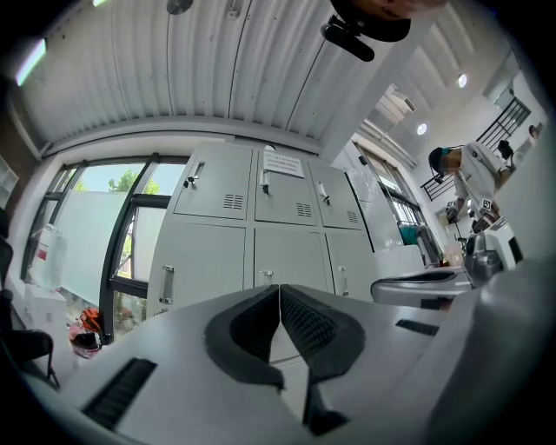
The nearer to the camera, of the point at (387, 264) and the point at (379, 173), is the point at (387, 264).
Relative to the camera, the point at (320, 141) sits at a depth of 156 centimeters.
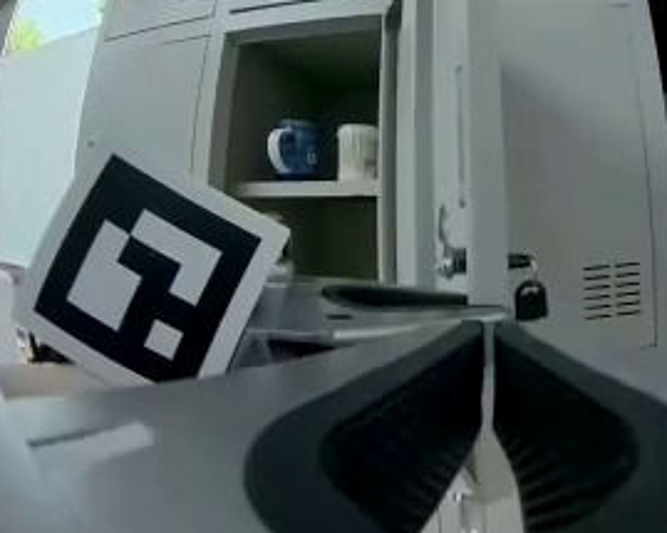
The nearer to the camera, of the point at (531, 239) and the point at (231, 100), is the point at (531, 239).
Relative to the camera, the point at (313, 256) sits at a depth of 81 centimeters.
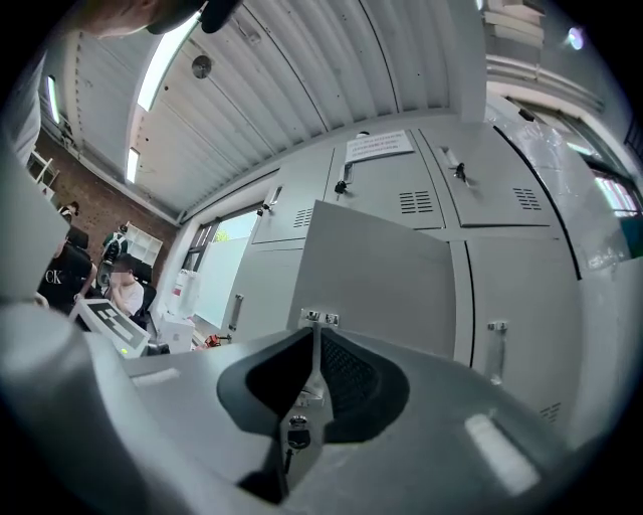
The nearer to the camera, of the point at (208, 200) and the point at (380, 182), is the point at (380, 182).
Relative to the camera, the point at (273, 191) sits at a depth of 59 centimeters.
